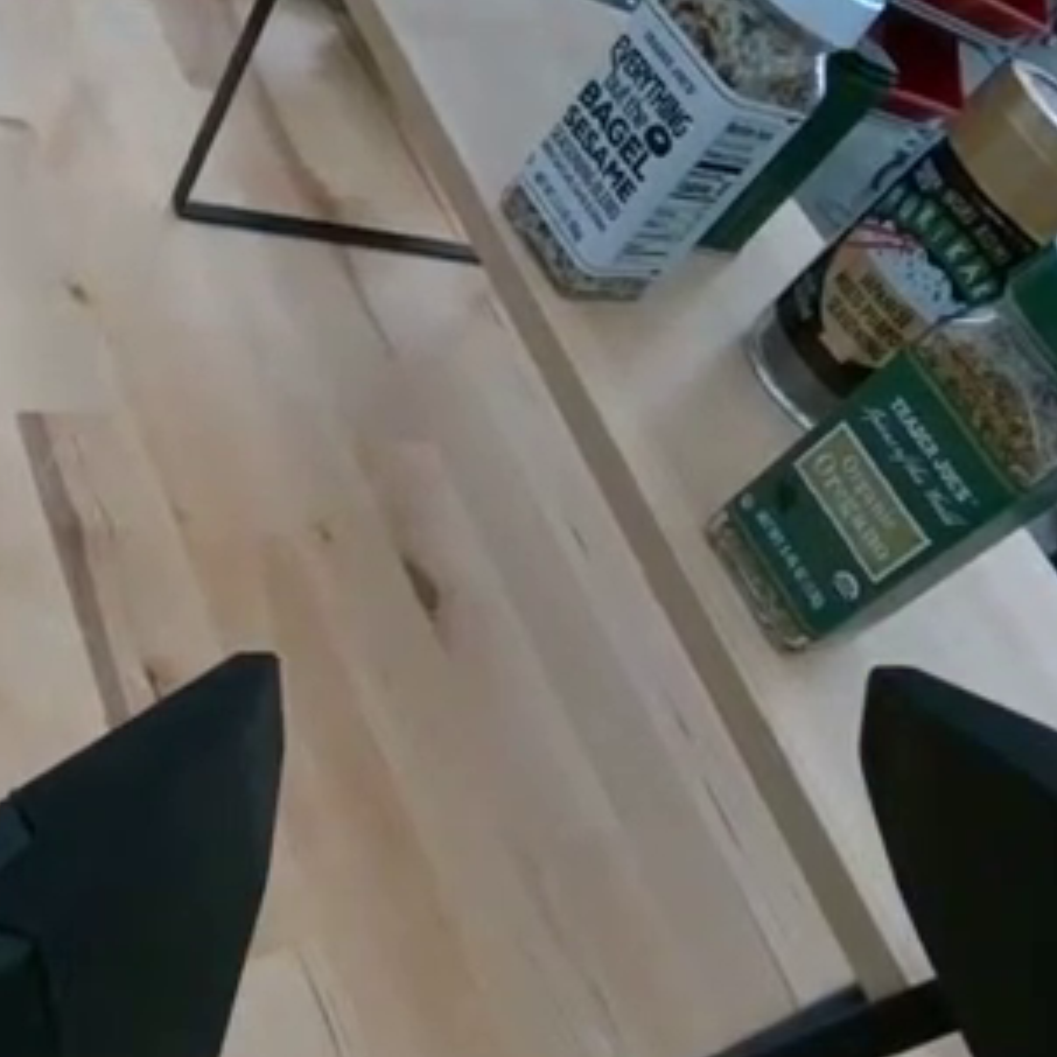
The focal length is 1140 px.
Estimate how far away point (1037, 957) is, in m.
0.08
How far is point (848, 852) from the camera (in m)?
0.25
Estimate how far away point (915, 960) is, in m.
0.24
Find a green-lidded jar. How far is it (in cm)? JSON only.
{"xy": [1055, 369], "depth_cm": 23.0}
